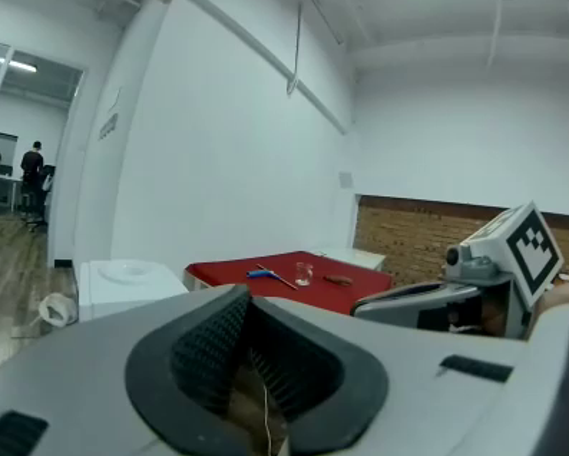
Say which is nearer to the lens: pixel (409, 92) or pixel (413, 303). Answer: In this photo, of pixel (409, 92) and pixel (413, 303), the one closer to the camera is pixel (413, 303).
i need the depth for pixel (400, 70)
A rough figure will do. Answer: Pixel (400, 70) lies at roughly 8 feet from the camera.
Is it more than 2.5 feet from the camera to pixel (284, 184)? (Y/N) Answer: Y.
Camera distance of pixel (151, 277)? A rough figure will do. Answer: The distance from the camera to pixel (151, 277) comes out to 2 feet.
depth from camera for pixel (380, 218)
A rough figure will do. Answer: Judging by eye, pixel (380, 218) is 9 feet from the camera.
What is the distance between the camera and pixel (412, 69)? A rough figure will do. Answer: Relative to the camera, pixel (412, 69) sits at a depth of 7 feet.
